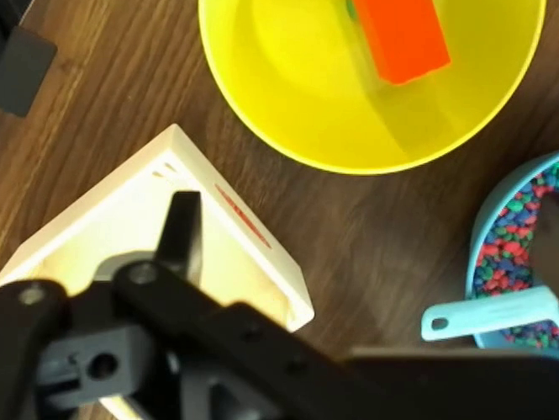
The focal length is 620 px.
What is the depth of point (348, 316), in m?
0.43
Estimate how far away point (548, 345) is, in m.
0.41
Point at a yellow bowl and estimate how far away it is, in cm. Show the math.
Location: (288, 121)
Opposite edges: (198, 9), (545, 9)
Size in pixels = 545 - 198 = 347 px
Physical size ~ 17.5 cm
Distance = focal length * physical size / size in pixels = 620 * 17.5 / 347 = 31.3 cm
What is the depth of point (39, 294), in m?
0.11
